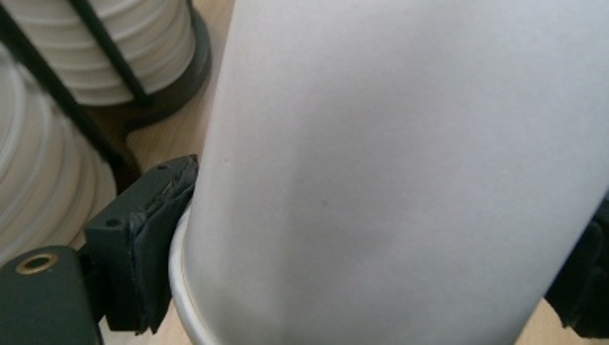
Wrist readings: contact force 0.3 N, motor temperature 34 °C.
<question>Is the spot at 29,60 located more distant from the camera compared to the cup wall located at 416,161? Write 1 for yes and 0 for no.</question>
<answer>1</answer>
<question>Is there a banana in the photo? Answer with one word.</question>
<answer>No</answer>
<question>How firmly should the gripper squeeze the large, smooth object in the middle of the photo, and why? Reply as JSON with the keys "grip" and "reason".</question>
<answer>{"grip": "gentle", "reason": "its thin side could dent or crush"}</answer>
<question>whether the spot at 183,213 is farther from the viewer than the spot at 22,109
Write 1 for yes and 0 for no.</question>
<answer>0</answer>
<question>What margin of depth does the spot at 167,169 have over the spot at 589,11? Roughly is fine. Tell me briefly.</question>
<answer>46 millimetres.</answer>
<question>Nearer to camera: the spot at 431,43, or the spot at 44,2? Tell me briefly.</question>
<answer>The spot at 431,43 is closer.</answer>
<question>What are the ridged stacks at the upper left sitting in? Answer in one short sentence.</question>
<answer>The ridged stacks are in a dark frame.</answer>
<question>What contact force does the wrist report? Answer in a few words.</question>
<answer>0.3 N</answer>
